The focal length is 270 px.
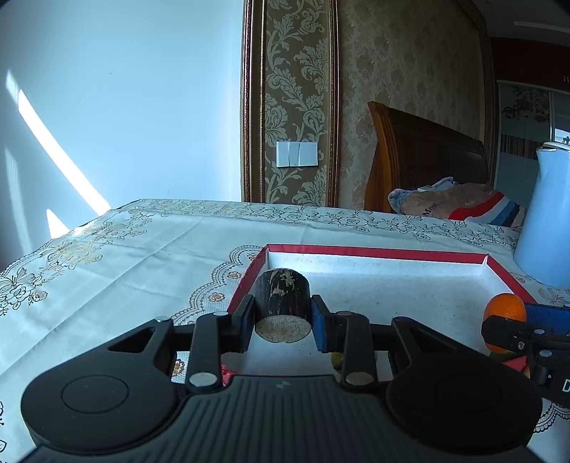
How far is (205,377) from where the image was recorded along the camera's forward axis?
0.199ft

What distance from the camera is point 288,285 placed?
0.457 feet

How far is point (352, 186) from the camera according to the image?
3.847 ft

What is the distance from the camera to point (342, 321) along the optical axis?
3.97 inches

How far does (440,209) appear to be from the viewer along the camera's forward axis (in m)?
0.92

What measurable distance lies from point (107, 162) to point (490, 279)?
950 millimetres

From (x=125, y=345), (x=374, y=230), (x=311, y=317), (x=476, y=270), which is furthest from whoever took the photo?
(x=374, y=230)

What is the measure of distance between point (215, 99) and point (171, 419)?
864mm

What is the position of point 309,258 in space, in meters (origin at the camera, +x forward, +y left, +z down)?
(0.320, -0.033, 0.025)

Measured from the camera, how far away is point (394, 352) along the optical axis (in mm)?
82

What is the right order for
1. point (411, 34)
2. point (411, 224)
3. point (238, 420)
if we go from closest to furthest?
point (238, 420), point (411, 224), point (411, 34)

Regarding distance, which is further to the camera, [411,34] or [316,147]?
[411,34]

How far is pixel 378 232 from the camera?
0.46m

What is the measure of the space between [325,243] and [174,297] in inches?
9.55

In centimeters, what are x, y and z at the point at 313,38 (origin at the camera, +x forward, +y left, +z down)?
(78.9, -11.8, -74.4)

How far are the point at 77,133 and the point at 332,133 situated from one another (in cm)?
90.4

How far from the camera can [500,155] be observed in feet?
7.97

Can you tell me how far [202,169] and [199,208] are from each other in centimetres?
27.9

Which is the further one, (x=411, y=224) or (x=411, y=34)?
(x=411, y=34)

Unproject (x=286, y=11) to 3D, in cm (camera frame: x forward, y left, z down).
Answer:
(69.7, -1.8, -80.3)

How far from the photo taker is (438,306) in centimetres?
25.0

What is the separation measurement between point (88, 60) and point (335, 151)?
96.4cm

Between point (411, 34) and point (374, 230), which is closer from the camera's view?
point (374, 230)
